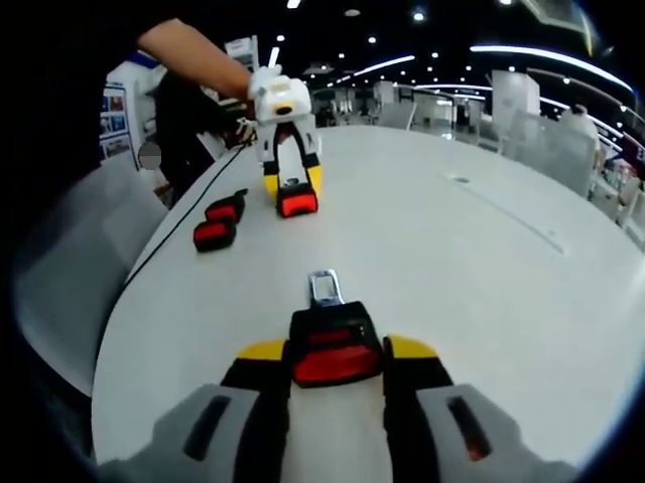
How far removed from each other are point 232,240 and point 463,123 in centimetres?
630.0

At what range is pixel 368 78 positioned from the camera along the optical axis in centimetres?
466.5

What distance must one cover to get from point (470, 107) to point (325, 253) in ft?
20.78

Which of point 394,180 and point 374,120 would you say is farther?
point 374,120

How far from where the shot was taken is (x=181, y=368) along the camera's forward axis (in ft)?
0.36

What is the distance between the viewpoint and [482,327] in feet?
0.39

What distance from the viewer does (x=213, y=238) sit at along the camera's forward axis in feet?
0.72

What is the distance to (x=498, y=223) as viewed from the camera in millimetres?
224

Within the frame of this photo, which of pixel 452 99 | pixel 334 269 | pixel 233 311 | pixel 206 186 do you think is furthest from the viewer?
pixel 452 99

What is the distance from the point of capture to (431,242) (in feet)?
0.68

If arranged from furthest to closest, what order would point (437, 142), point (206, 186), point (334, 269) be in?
point (437, 142) > point (206, 186) > point (334, 269)

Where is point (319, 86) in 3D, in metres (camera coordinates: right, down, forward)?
(-0.278, -4.739, 4.952)

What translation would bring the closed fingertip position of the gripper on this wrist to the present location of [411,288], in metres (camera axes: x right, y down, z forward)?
(0.062, -0.028, 0.035)

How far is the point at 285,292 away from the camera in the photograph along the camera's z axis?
0.559 ft

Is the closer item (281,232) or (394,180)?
(281,232)

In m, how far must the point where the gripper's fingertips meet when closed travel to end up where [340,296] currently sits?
0.04

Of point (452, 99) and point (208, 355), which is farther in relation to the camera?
point (452, 99)

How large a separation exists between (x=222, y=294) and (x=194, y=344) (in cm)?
5.6

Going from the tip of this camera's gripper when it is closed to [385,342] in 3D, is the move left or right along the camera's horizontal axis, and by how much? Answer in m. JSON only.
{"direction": "right", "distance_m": 0.026}

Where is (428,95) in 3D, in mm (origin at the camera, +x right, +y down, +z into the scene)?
(2791, -4263, 4355)

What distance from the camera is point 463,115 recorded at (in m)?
4.04

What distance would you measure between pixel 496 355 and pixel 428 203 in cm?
23.1

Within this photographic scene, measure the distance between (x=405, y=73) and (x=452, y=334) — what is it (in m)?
6.74

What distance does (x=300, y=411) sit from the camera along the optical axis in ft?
0.30

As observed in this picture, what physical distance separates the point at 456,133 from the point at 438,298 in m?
6.10

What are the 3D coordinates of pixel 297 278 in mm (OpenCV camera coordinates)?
(-28, 28, 183)

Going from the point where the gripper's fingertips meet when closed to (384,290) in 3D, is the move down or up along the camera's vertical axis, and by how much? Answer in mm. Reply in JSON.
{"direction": "up", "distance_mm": 27}
